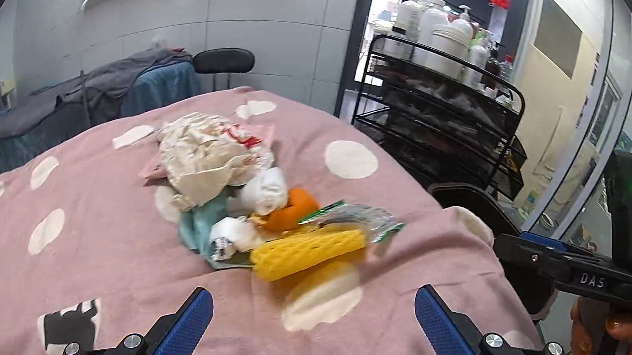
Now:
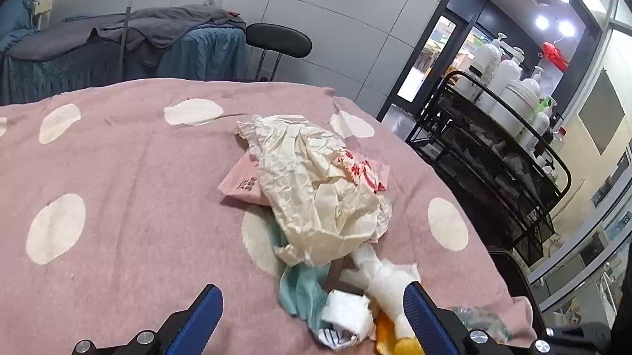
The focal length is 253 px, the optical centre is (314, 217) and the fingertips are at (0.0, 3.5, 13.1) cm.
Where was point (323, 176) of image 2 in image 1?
[199, 143]
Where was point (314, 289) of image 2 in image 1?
[205, 225]
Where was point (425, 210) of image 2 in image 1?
[322, 153]
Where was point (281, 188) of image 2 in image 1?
[168, 159]
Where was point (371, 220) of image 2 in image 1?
[233, 162]
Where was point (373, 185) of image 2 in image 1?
[237, 137]
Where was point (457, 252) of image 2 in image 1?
[359, 179]
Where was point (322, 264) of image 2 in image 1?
[204, 203]
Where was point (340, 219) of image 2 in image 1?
[207, 166]
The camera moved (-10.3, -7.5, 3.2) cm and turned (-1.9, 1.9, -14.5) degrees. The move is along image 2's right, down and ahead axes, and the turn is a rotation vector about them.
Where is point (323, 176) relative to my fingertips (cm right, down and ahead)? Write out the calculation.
In image 1: (199, 143)
Lens distortion: too large to triangulate
Estimated depth ≈ 17.7 cm
Right of the camera = (x - centre x) × depth / focal length = (323 - 314) × 17.7 / 253 = 0.6 cm
Down from the camera = (y - centre y) × depth / focal length = (176 - 217) × 17.7 / 253 = -2.9 cm
Offset = (right, down, depth) - fingertips = (0.6, -2.9, 17.7) - (0.0, 3.5, 13.1) = (0.6, -6.4, 4.6) cm
Would closing now pinch that exact spot? no
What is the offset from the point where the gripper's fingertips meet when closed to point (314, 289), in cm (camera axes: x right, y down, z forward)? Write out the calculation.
In image 1: (205, 225)
Lens distortion: too large to triangulate
Estimated depth ≈ 17.2 cm
Right of the camera = (x - centre x) × depth / focal length = (314 - 314) × 17.2 / 253 = 0.0 cm
Down from the camera = (y - centre y) × depth / focal length = (289 - 217) × 17.2 / 253 = 4.9 cm
Offset = (right, down, depth) - fingertips = (0.0, 4.9, 17.2) - (0.0, 3.5, 13.1) = (0.0, 1.4, 4.1) cm
Would closing now pinch that exact spot? no
